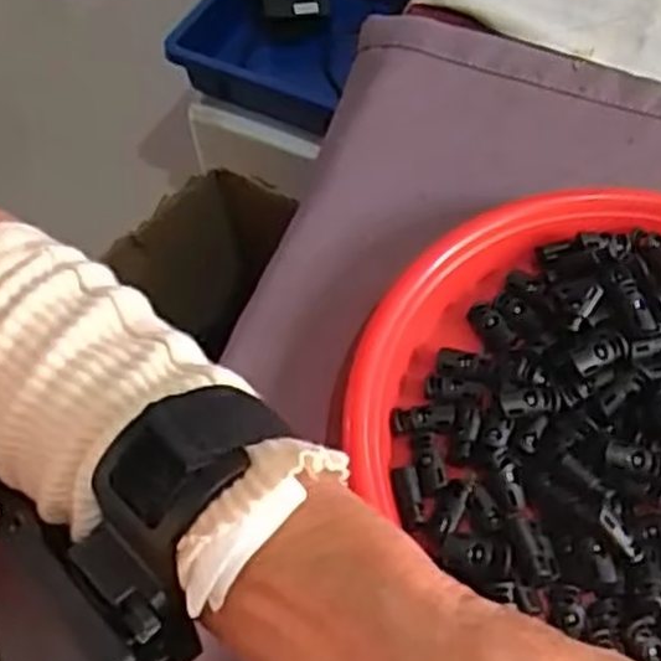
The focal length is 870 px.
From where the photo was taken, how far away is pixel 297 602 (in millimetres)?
215

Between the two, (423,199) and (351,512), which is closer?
(351,512)

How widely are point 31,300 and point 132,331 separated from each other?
1.29 inches

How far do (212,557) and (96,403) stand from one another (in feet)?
0.204

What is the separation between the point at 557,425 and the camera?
1.244ft

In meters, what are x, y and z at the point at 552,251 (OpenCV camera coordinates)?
(0.114, -0.041, 0.429)

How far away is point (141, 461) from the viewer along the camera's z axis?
0.235 meters

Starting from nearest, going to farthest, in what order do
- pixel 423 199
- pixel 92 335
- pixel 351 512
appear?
pixel 351 512
pixel 92 335
pixel 423 199

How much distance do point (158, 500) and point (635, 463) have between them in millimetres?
213

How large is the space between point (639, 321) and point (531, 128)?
150mm

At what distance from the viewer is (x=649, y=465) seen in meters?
0.357

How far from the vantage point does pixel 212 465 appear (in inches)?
9.07

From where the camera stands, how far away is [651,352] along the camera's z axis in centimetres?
38.5

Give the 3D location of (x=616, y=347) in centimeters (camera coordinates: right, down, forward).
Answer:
(13.1, 0.8, 38.3)

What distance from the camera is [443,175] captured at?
1.529 feet

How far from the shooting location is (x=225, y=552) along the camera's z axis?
22.3 cm

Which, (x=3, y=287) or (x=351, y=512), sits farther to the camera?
(x=3, y=287)

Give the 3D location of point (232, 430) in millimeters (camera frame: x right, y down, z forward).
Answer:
(-25, 26, 239)

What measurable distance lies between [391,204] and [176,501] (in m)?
0.268

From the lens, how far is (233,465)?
232mm

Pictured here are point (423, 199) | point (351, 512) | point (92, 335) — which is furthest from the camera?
point (423, 199)
